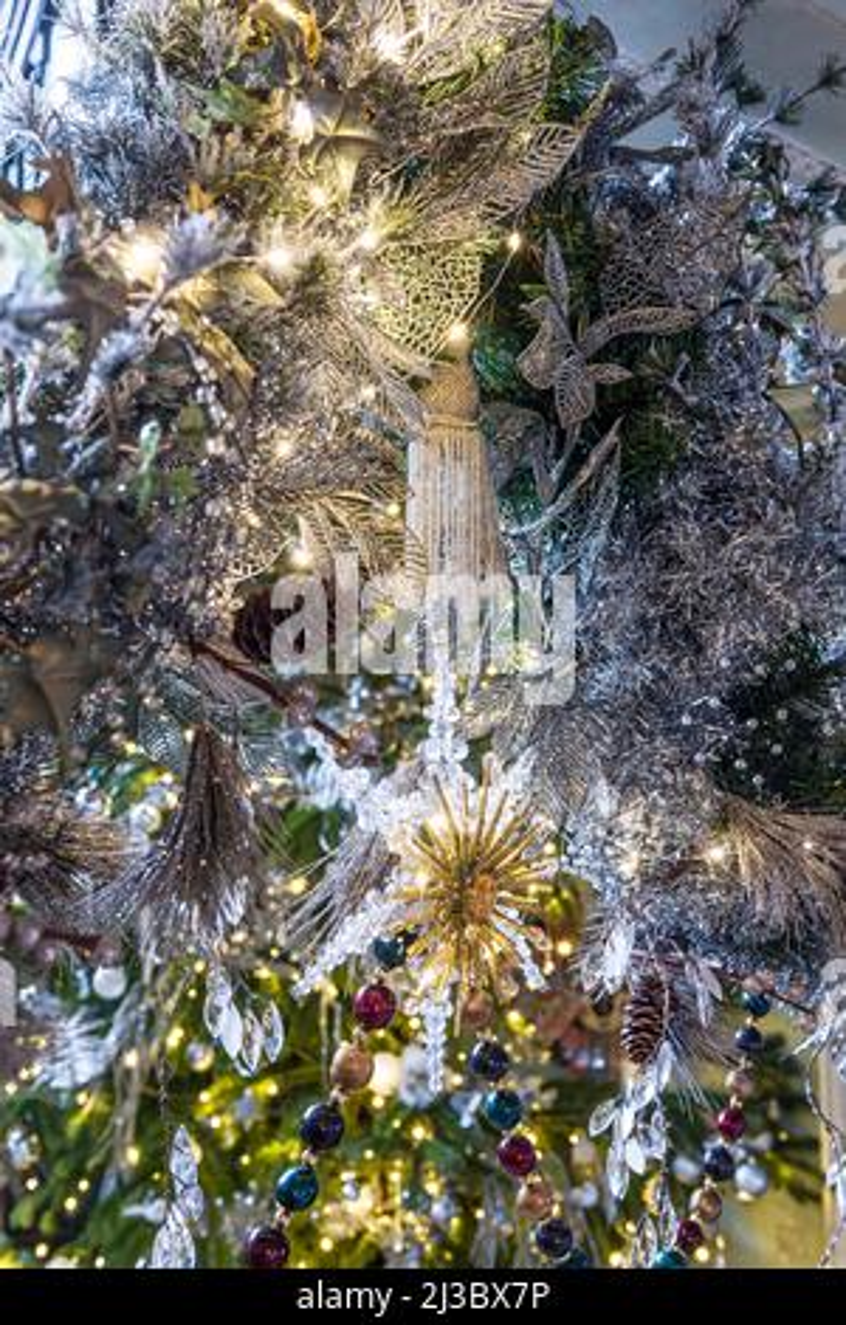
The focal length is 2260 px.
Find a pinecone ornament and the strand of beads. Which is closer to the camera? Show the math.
Pinecone ornament: pixel (647, 1019), depth ≈ 130.8 cm
Strand of beads: pixel (328, 1114), depth ≈ 117.6 cm
Compare the depths: 117.6 < 130.8
Answer: strand of beads
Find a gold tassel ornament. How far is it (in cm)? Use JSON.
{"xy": [455, 480], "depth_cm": 118.4}
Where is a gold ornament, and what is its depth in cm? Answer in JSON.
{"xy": [475, 892], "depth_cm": 118.0}
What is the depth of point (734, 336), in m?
1.30
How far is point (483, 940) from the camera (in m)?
1.19
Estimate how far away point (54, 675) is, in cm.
91.9
